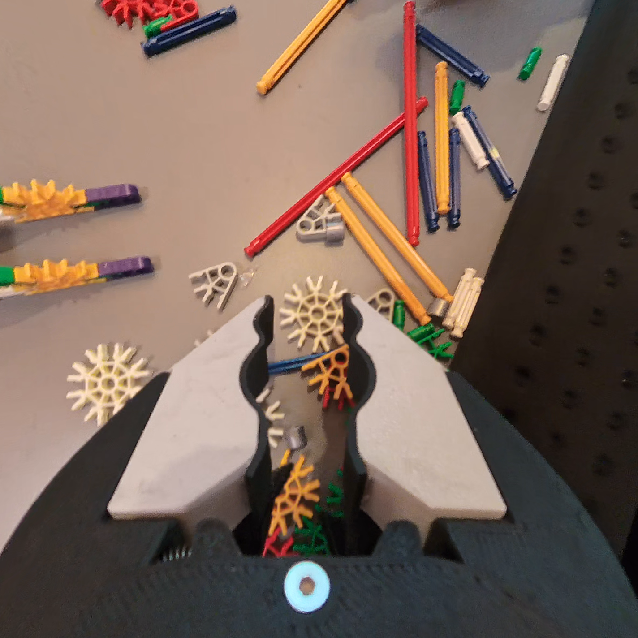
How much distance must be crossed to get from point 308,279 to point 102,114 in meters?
0.142

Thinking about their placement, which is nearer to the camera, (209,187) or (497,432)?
(497,432)

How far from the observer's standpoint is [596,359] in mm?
173

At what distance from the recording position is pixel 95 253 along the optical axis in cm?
18.2

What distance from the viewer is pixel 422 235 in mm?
198

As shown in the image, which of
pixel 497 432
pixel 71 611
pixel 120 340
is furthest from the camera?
pixel 120 340

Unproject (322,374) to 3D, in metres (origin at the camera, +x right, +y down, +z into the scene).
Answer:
(0.001, 0.027, 0.171)

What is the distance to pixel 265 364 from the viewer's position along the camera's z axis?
4.09 inches

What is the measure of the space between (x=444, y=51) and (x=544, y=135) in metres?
0.073

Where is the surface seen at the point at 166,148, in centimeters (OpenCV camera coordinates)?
(-8.1, -9.0, 19.5)

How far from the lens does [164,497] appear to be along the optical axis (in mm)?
62

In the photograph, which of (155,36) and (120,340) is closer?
(120,340)

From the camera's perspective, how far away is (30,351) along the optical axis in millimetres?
172

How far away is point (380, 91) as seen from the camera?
210 millimetres

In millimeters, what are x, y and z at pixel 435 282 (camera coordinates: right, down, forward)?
(60, -18, 189)

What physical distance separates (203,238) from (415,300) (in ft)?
0.375

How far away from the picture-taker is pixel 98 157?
7.51 inches

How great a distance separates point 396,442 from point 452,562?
0.023 m

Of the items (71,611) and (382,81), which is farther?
(382,81)

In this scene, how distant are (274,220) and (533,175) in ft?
0.462

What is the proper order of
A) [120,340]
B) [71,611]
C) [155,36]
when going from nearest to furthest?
[71,611]
[120,340]
[155,36]

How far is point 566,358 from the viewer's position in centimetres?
17.2
